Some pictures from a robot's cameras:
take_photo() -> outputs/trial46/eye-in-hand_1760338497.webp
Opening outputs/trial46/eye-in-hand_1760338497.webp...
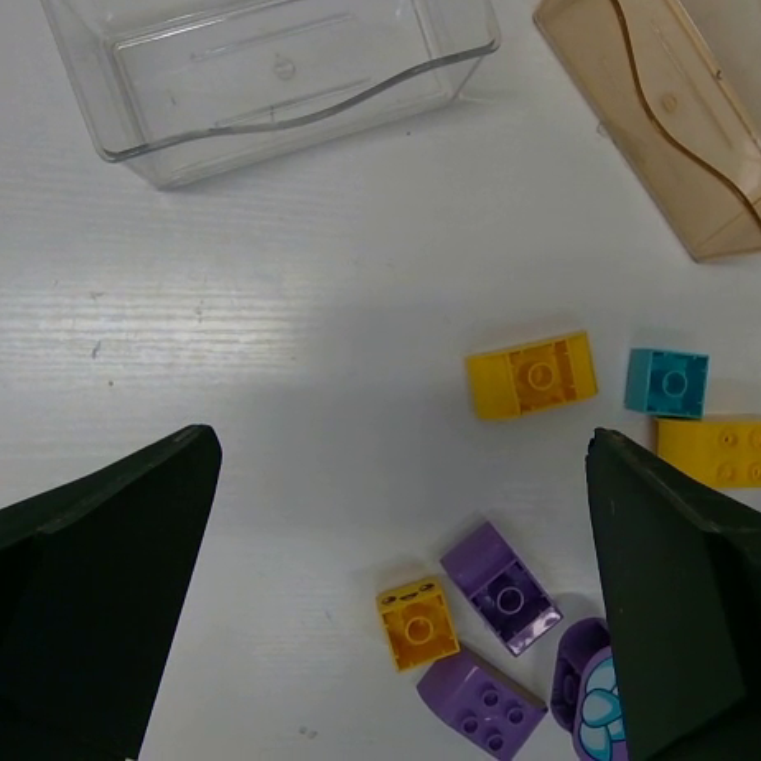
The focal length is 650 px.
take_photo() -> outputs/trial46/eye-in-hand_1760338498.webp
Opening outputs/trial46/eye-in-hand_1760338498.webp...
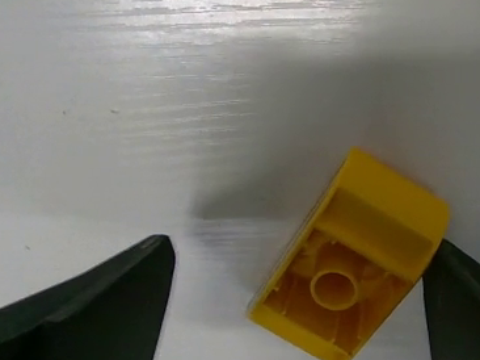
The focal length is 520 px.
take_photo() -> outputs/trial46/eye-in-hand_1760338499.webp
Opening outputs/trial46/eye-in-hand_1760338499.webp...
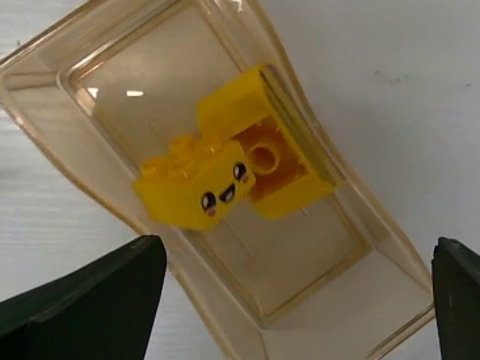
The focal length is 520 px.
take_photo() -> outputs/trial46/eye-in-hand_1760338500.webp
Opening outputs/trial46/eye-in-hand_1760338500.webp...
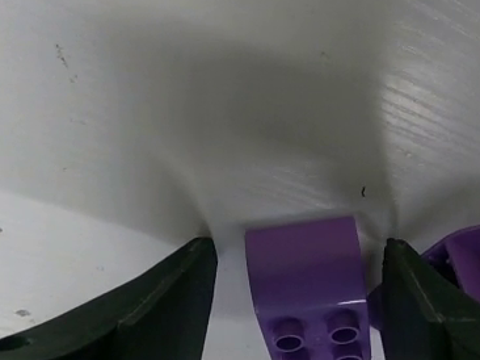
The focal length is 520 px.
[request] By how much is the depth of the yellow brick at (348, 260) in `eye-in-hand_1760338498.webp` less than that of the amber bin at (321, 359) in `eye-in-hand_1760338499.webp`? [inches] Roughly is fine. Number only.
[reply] 3
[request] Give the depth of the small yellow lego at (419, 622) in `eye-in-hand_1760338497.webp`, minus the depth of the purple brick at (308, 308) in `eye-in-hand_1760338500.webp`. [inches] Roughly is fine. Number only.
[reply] 7
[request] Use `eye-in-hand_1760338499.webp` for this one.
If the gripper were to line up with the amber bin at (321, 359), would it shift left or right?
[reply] right
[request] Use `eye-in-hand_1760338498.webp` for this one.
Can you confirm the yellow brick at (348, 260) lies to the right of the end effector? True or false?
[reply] True
